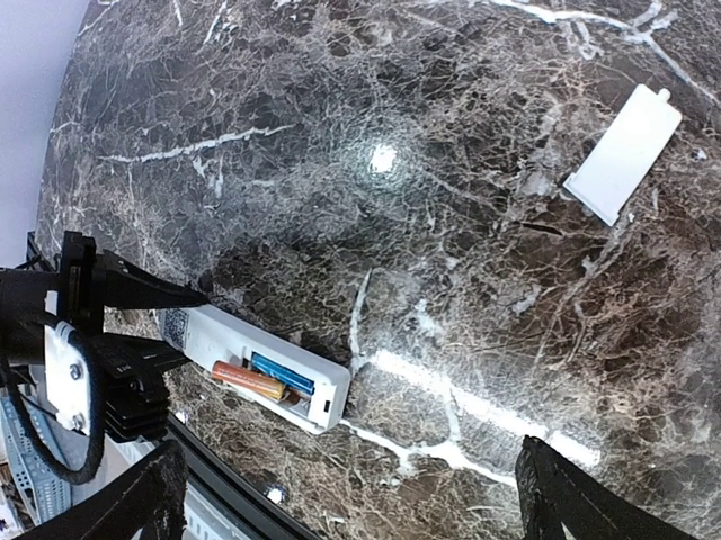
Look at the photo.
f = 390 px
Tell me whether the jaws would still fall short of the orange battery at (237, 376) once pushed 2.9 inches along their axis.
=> yes
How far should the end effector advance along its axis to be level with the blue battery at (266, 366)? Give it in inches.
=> 3.8 inches
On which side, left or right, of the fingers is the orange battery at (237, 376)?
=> left
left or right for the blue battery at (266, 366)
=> left
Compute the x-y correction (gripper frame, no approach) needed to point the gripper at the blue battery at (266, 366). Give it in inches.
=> left: 1.8 inches, then down: 1.8 inches
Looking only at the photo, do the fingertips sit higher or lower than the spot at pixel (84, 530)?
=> higher
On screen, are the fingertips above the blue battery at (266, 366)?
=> no
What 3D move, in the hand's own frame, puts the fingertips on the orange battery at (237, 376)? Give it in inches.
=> left: 2.5 inches, then down: 2.1 inches, then forward: 3.7 inches
